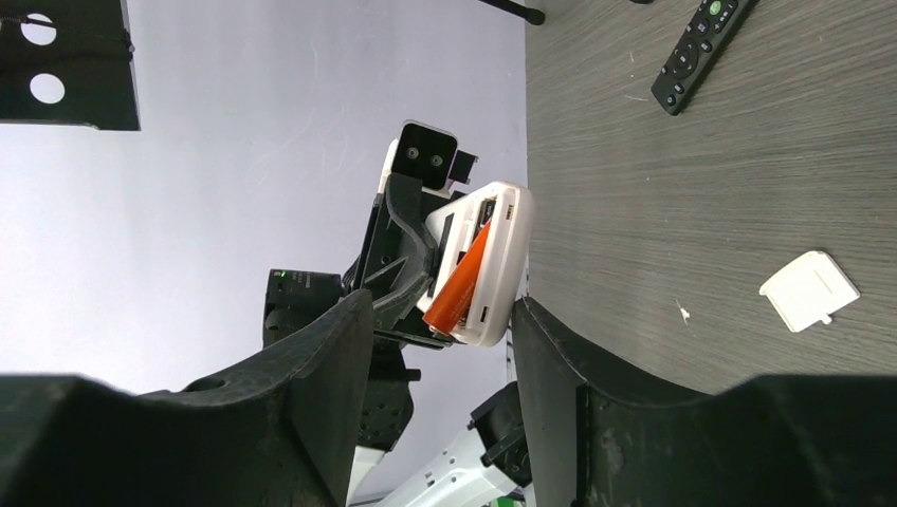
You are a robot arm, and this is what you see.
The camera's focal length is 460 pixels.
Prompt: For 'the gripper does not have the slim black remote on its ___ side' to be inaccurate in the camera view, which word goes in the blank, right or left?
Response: right

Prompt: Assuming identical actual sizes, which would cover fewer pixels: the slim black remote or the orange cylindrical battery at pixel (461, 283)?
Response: the slim black remote

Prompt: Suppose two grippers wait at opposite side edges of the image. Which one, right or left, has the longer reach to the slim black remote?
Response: left

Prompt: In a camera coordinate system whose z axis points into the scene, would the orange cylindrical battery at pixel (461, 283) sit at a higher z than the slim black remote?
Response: no

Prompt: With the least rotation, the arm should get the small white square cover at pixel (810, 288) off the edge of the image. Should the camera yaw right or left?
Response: left

